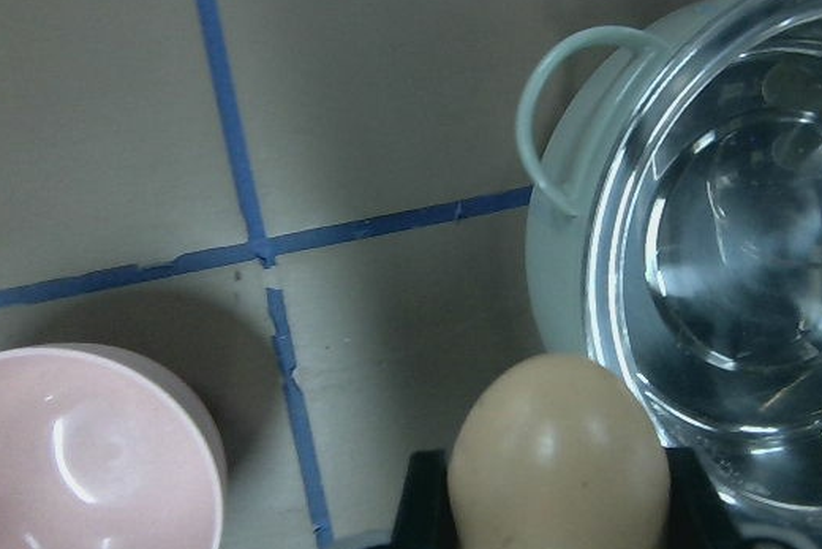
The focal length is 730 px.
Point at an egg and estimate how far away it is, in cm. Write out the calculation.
Location: (558, 472)
Edges: (448, 482), (667, 482)
Span in pixels = 667 − 448 = 219 px
Physical span ≈ 4.3 cm
Depth = focal length × physical span ÷ span in pixels = 730 × 4.3 ÷ 219 = 14.3 cm
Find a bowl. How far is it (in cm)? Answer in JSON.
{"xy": [101, 448], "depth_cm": 36.7}
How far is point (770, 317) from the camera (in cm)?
37.1
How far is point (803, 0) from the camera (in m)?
0.26
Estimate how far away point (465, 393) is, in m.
0.39
